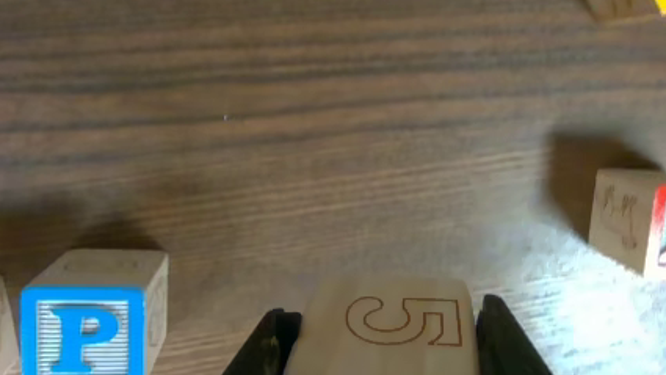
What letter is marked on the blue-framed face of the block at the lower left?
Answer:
It's marked with a blue letter P.
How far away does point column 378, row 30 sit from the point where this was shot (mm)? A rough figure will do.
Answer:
162 millimetres
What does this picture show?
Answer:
It shows wooden toy blocks on a dark wood-grain surface, with one of them between the fingers of my gripper.
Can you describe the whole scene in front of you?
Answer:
I'm looking down at a dark brown surface with wood-grain streaks, where several wooden toy blocks are spread out. One block is at the bottom between my dark gripper fingers, and a block with a blue-framed face is at the lower left. Another with a red-edged face is at the right, and part of one with some yellow on it shows in the top right corner.
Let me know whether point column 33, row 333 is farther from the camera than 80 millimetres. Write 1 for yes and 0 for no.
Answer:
1
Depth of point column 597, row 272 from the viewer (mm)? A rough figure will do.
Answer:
187 millimetres
